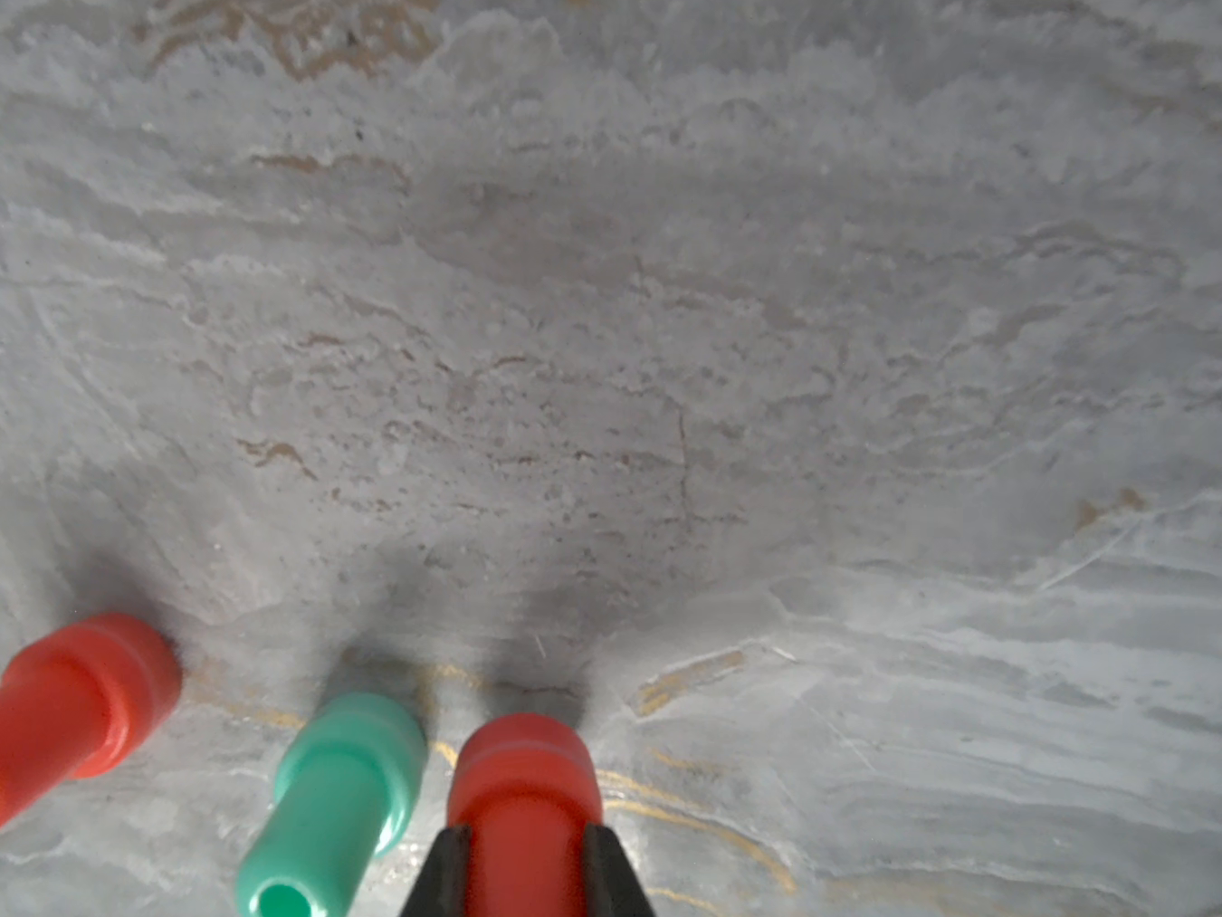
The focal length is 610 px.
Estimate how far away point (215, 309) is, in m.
0.112
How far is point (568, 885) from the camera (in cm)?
8.4
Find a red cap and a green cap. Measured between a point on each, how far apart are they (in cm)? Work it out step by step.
Red cap: at (90, 690), depth ≈ 10.7 cm
Green cap: at (349, 776), depth ≈ 10.4 cm
Difference in the image plane ≈ 4.8 cm
Depth difference = 10.7 − 10.4 = 0.3 cm
Distance = √(difference in the image plane² + depth difference²) = √(4.8² + 0.3²) = 4.8 cm
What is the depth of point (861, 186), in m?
0.104
